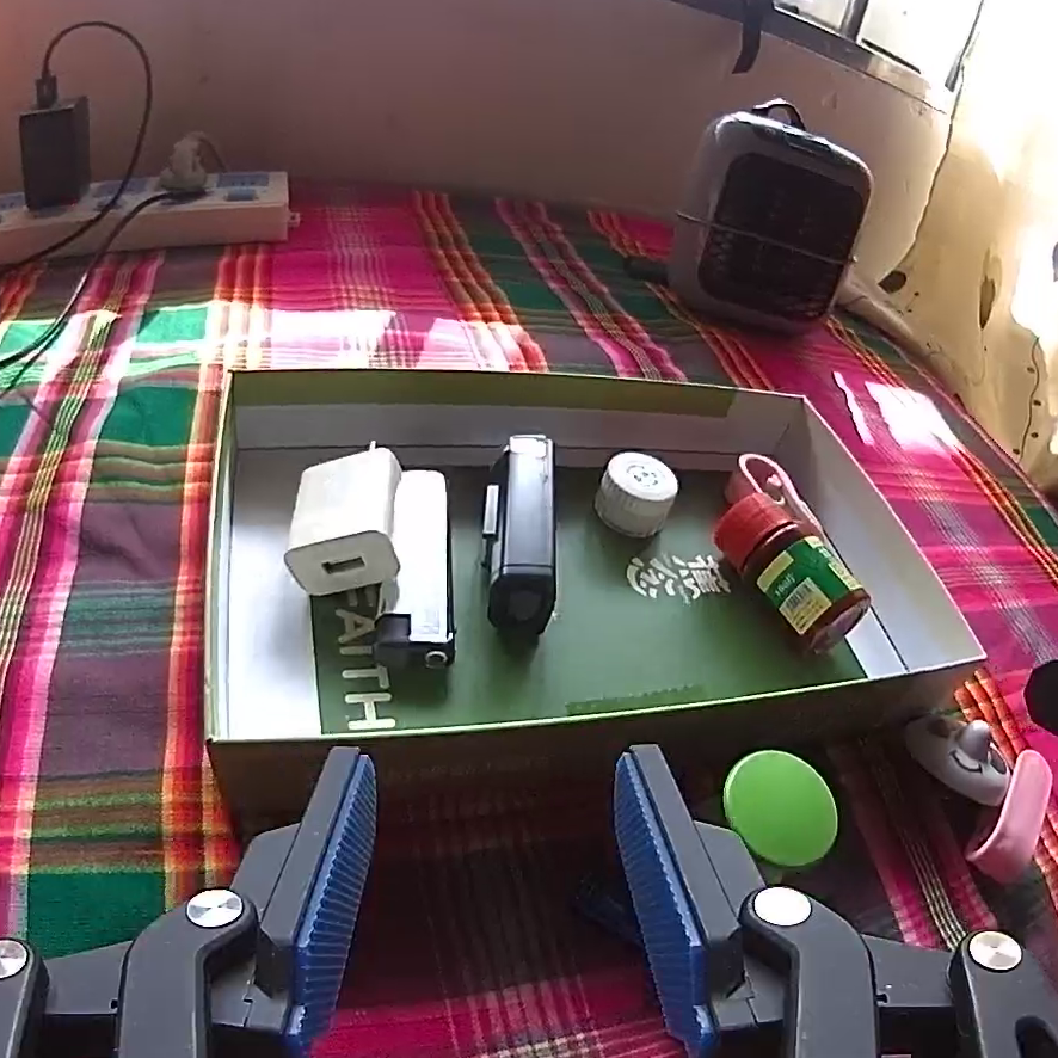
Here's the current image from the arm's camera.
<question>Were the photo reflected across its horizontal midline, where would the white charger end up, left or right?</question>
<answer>left</answer>
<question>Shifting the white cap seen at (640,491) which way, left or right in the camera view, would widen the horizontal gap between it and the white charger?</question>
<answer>right</answer>
